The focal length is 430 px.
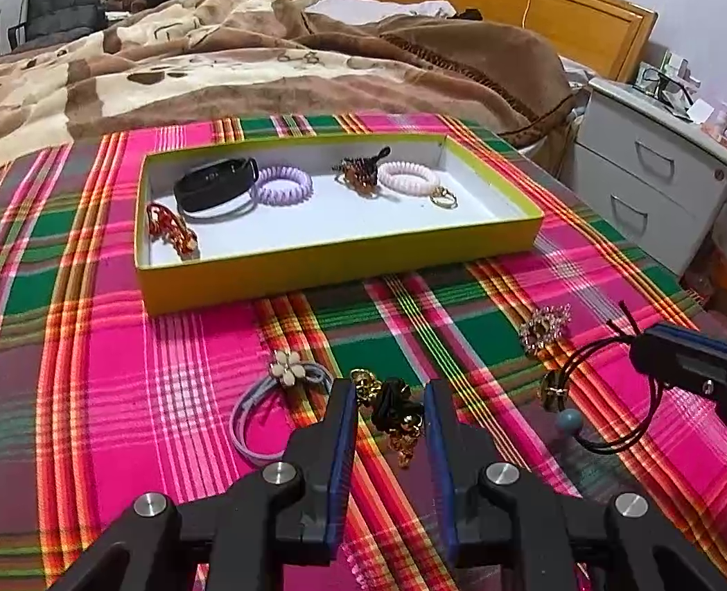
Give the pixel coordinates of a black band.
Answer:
(214, 184)

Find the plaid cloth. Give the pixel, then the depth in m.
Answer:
[120,350], 0.196 m

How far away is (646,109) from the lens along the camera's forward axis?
702mm

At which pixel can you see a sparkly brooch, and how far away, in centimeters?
(543,326), 24.2 centimeters

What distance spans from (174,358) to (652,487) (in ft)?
0.84

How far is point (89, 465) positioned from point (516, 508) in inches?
6.82

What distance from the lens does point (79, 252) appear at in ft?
0.80

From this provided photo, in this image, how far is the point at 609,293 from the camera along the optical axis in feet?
0.96

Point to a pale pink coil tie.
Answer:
(406, 177)

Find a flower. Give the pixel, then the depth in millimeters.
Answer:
[276, 395], 195 millimeters

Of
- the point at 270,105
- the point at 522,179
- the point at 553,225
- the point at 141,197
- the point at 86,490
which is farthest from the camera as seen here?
the point at 270,105

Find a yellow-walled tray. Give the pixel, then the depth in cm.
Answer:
(342, 267), 24.9 cm

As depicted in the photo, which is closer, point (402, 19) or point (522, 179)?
point (522, 179)

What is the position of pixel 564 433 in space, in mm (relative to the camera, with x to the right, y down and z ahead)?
(101, 72, 192)

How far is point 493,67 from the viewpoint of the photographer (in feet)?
2.82

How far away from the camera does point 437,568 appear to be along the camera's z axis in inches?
5.55

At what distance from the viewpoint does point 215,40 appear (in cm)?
92.1

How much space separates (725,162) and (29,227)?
1.07 meters

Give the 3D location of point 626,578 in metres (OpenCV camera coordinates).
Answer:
(0.040, 0.045, 0.046)

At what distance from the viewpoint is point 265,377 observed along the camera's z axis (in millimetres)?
199

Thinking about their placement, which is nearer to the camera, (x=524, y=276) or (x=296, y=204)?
(x=524, y=276)

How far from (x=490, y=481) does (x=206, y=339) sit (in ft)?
0.57

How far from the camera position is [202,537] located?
66 millimetres
